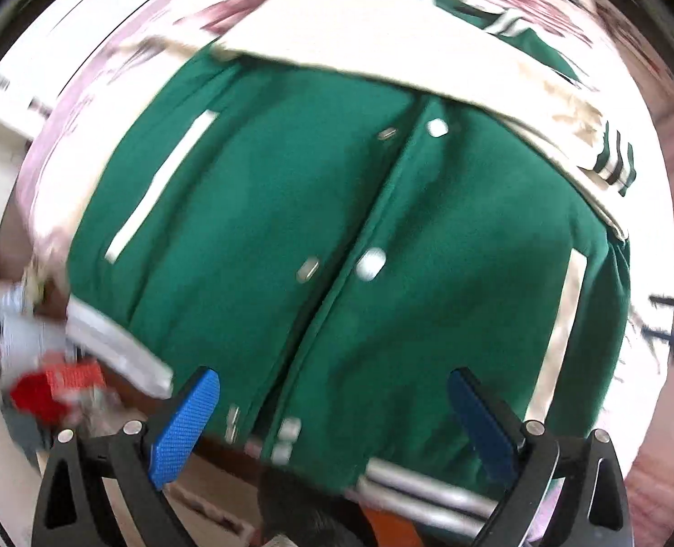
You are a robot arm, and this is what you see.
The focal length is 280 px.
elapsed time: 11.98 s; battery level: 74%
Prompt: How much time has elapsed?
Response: 11.98 s

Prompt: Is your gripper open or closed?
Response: My gripper is open.

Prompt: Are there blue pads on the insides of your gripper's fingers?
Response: Yes, both fingers have blue pads on their inner sides.

Prompt: I need to know which is nearer the camera, the spot at (148, 366) or the spot at (115, 127). Answer in a sentence.
Response: The spot at (148, 366) is nearer the lens.

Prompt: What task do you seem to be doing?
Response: Folding a jacket

